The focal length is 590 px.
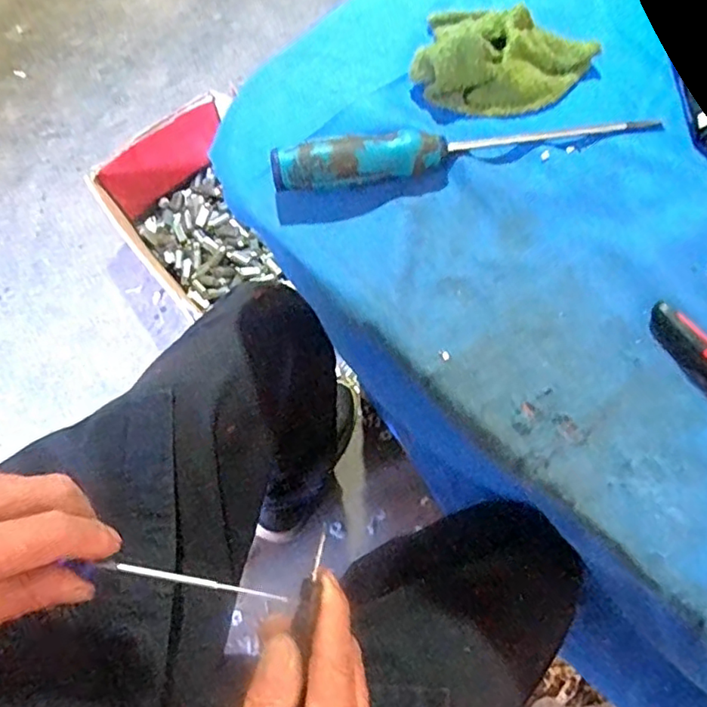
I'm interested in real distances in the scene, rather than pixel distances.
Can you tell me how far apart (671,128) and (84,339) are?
93.3cm

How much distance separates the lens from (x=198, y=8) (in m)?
1.303

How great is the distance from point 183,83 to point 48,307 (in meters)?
0.546

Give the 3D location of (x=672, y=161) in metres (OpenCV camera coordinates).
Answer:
(0.200, -0.121, 0.369)

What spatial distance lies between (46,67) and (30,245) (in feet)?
1.340

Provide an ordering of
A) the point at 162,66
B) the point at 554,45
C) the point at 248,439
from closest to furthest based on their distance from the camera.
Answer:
the point at 554,45 < the point at 248,439 < the point at 162,66

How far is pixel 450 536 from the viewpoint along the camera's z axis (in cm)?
51.6

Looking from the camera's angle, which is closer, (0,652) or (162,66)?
(0,652)

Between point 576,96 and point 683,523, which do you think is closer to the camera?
point 683,523

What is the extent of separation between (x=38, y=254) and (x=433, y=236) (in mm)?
981

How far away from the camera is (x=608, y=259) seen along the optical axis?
13.79 inches

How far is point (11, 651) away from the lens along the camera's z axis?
1.042 feet

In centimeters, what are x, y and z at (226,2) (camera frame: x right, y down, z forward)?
(-28.0, -77.5, 129.7)

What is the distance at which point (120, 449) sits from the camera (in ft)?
1.424

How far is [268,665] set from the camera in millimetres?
290

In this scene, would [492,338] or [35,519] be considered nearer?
[35,519]

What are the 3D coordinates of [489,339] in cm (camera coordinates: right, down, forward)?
(7.8, -0.8, 33.6)

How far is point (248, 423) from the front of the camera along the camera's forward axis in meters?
0.479

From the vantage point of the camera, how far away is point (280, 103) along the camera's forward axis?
0.393 metres

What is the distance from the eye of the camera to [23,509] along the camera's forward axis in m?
0.264

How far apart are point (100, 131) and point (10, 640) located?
1094 mm

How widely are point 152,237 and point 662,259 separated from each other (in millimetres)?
869

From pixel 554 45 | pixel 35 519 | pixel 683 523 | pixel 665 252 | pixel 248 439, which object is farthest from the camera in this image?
pixel 248 439
